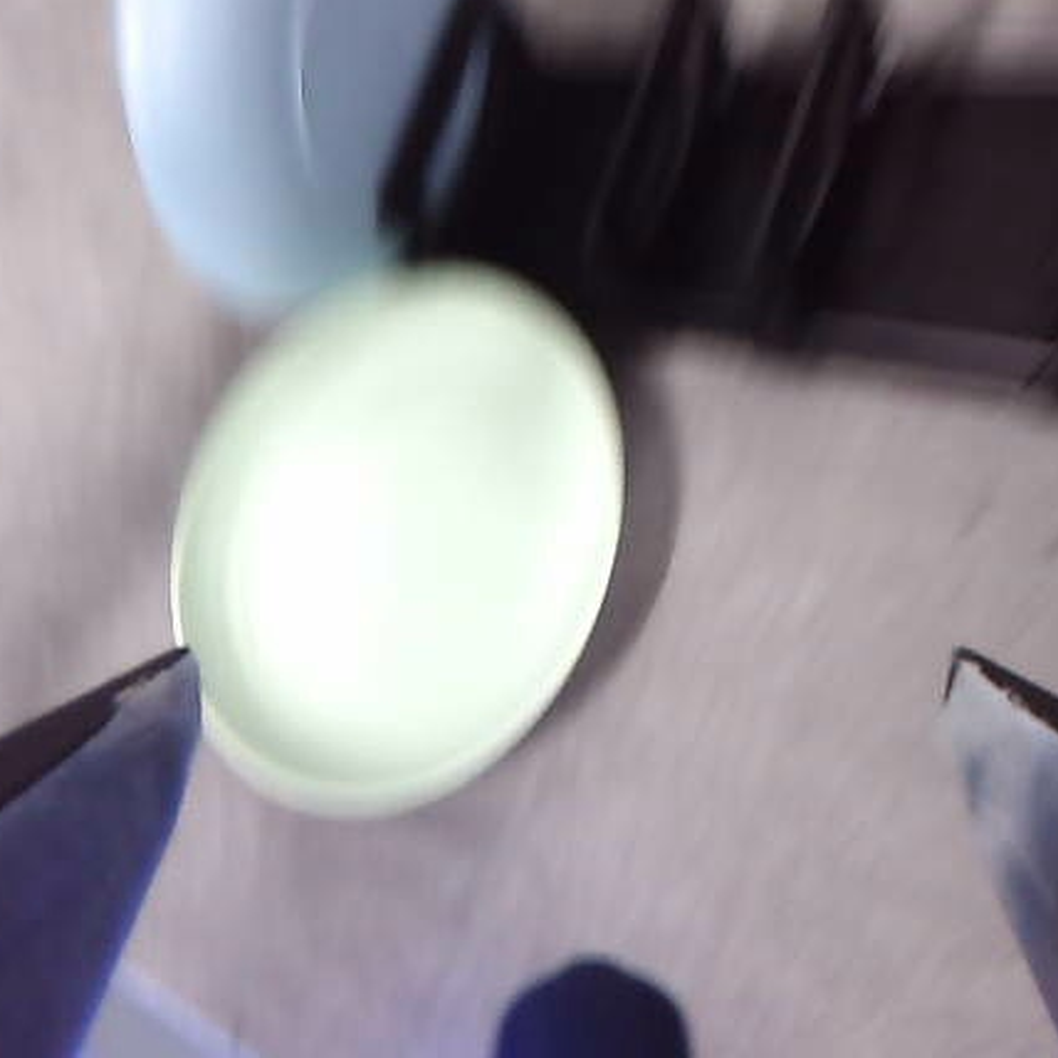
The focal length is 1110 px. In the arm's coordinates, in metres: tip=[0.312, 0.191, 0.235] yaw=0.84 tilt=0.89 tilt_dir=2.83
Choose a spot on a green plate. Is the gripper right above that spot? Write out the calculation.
Green plate: at (399, 520)
Going straight down, the gripper lands at: (923, 840)
Gap right in the picture: about -0.189 m
Gap up in the picture: about 0.127 m
Picture right, in the arm's axes = (cos(yaw), sin(yaw)) = (cos(0.84), sin(0.84)) = (0.667, 0.745)
Picture up, in the arm's axes = (-sin(yaw), cos(yaw)) = (-0.745, 0.667)
Move = gap right * picture right + gap up * picture up = -0.189 * (0.667, 0.745) + 0.127 * (-0.745, 0.667) = (-0.221, -0.056) m
Goal = tip + move = (0.312, 0.191) + (-0.221, -0.056) = (0.091, 0.135) m
Distance to move = sqrt((-0.221)^2 + (-0.056)^2) = 0.228 m
Lined up (within 0.02 m)? 0.228 >= 0.02, so no
